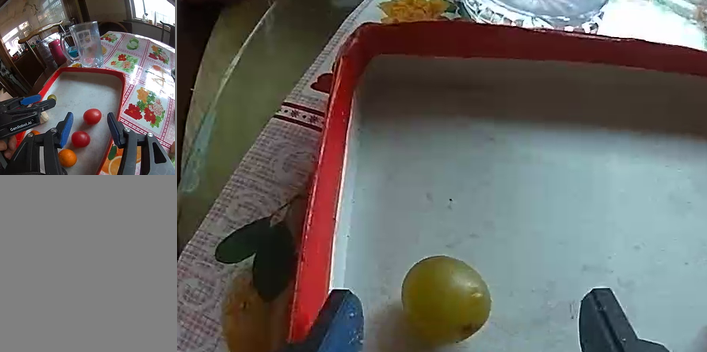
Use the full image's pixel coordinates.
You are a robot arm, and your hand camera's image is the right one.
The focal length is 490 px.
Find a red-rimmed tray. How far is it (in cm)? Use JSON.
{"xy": [328, 161], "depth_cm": 15.7}
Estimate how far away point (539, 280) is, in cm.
16.6
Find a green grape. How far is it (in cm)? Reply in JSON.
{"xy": [446, 298], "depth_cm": 13.7}
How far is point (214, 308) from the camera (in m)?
0.148
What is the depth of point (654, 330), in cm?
15.9
